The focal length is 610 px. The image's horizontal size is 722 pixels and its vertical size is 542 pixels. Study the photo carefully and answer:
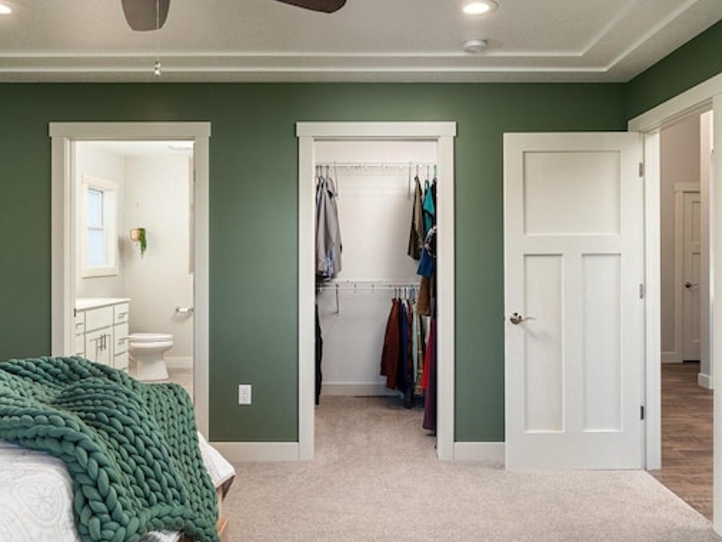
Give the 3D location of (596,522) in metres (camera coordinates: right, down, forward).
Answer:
(1.09, 1.16, 2.79)

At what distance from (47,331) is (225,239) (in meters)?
1.22

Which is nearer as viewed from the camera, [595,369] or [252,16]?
[252,16]

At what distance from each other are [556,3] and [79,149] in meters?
4.75

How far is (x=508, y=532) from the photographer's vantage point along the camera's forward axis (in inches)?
106

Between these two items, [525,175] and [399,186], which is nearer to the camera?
[525,175]

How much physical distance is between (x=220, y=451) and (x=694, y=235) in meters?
5.83

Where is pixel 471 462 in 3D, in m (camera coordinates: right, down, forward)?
(0.67, 1.16, 3.67)

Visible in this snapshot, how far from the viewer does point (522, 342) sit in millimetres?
3529

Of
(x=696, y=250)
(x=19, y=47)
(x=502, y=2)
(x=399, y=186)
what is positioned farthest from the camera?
(x=696, y=250)

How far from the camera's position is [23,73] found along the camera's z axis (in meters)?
3.59

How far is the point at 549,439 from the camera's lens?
3524 mm

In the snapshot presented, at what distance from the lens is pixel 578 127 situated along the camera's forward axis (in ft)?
12.3

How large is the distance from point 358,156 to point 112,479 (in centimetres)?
456

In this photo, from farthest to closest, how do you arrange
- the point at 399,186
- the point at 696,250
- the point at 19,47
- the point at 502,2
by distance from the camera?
the point at 696,250
the point at 399,186
the point at 19,47
the point at 502,2

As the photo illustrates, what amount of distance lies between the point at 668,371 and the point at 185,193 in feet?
18.4

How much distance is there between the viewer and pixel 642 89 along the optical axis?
352 centimetres

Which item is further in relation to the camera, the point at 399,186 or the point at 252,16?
the point at 399,186

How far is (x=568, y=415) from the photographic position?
3.52 meters

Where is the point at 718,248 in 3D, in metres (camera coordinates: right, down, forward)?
(1.59, -0.10, 2.70)

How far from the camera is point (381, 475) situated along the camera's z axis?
11.2 feet

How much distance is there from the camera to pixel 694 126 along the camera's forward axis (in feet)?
22.5

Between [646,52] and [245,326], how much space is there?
2730 mm
